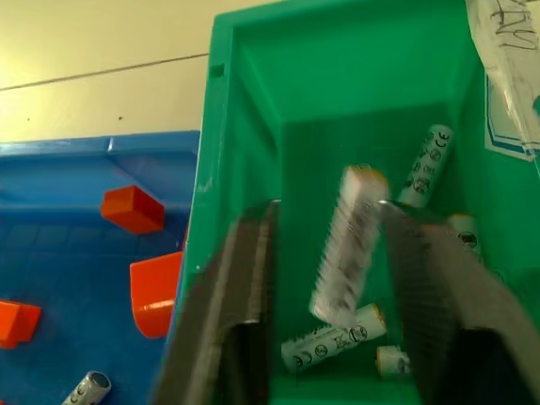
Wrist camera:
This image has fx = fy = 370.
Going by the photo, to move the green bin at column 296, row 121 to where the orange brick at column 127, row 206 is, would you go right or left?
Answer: Left.
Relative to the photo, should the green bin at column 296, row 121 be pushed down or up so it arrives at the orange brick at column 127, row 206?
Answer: Down.
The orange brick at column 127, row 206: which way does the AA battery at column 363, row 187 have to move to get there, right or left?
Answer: Left.
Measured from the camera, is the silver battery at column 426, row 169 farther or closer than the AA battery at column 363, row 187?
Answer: Farther.
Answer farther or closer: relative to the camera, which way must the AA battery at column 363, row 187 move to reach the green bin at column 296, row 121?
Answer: Farther.
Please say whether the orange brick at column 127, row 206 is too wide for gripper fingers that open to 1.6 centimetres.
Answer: Yes.
